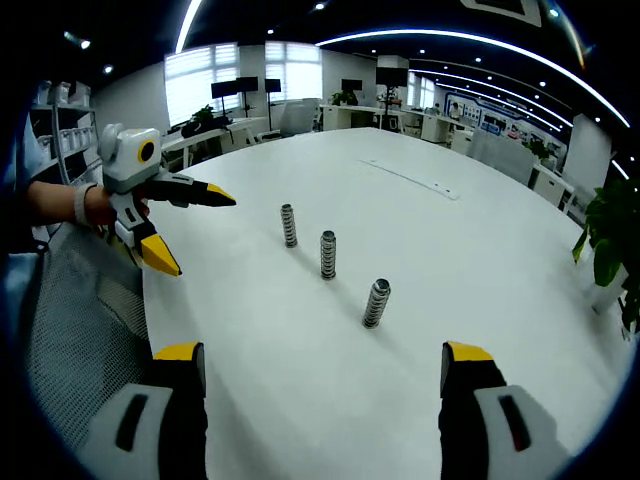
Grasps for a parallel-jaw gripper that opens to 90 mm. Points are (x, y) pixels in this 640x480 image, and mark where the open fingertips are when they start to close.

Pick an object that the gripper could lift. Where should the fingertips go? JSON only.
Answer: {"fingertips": [[357, 294], [394, 319]]}

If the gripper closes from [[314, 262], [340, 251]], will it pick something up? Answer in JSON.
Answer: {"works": true}

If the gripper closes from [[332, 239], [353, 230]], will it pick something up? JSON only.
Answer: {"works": false, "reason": "misses"}

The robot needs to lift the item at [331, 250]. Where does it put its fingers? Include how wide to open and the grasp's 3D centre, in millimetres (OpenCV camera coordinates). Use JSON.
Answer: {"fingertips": [[311, 257], [345, 257]], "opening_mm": 37, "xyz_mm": [4, 10, 227]}

